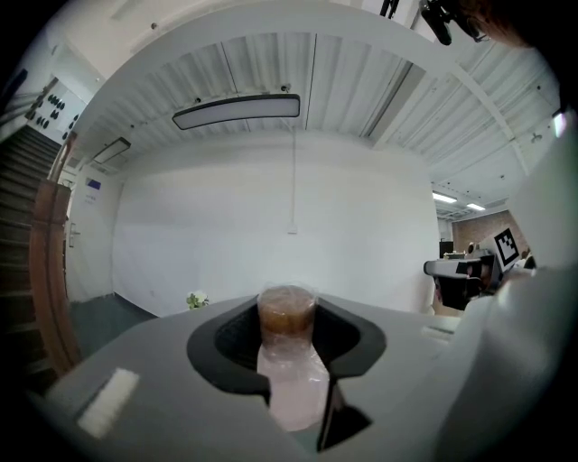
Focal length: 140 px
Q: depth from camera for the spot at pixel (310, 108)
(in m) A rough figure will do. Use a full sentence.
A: The estimated depth of the spot at pixel (310, 108) from the camera is 1.25 metres.
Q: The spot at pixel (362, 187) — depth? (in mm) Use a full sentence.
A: The spot at pixel (362, 187) has a depth from the camera of 1423 millimetres.
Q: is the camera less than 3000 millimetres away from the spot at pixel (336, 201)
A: Yes.
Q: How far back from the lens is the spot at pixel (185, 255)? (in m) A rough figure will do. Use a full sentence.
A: Measured from the camera, the spot at pixel (185, 255) is 1.32 metres away.
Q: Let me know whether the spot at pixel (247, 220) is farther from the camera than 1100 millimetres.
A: Yes.
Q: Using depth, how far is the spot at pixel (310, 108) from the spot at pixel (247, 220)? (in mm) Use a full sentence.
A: The actual distance between the spot at pixel (310, 108) and the spot at pixel (247, 220) is close to 1468 millimetres.
